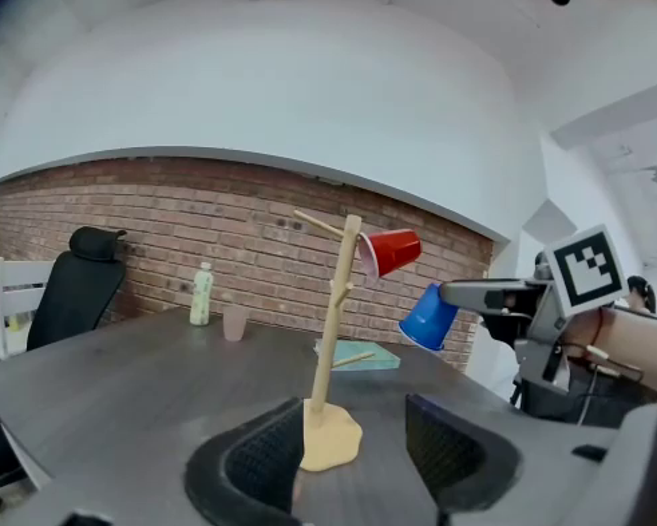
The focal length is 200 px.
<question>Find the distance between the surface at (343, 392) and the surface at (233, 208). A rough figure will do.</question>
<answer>0.85 metres</answer>
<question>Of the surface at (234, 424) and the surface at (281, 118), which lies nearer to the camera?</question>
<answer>The surface at (234, 424)</answer>
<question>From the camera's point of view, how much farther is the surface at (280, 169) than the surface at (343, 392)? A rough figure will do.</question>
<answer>0.50 metres</answer>
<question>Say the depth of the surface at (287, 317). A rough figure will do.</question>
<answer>0.86 metres</answer>
